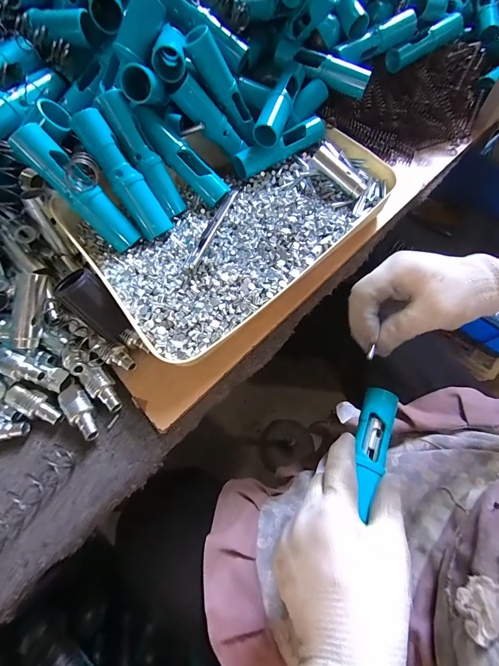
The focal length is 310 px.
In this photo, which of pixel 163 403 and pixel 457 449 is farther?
pixel 457 449

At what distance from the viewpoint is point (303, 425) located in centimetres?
82.2

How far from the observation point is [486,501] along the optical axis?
0.257 m

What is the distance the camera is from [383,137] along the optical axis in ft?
1.215

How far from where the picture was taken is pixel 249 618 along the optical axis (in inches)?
13.31

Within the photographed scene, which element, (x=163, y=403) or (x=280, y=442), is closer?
(x=163, y=403)

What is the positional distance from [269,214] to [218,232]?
0.060m

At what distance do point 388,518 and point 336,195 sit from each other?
31.0cm

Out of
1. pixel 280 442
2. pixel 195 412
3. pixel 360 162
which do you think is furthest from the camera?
pixel 280 442

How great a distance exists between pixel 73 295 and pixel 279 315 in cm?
18.6

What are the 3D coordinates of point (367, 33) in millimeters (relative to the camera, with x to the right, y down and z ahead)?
(144, -367, 321)

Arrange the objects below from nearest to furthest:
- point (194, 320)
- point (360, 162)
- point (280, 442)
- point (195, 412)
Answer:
1. point (194, 320)
2. point (195, 412)
3. point (360, 162)
4. point (280, 442)

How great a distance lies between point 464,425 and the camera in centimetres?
38.2

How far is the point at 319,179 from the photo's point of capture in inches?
13.33

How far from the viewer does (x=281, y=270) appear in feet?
0.944

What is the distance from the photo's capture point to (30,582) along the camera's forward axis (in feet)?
0.861

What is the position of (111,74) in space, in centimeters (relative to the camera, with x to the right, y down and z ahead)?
(-13.7, -25.9, 28.3)

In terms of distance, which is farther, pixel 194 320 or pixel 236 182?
pixel 236 182

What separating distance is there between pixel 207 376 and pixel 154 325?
0.071m

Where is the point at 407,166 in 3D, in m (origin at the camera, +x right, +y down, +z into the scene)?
(0.228, -0.243, 0.401)

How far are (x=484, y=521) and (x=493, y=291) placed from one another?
0.176 meters

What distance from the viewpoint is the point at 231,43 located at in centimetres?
29.7

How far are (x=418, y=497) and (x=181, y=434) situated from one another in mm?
271
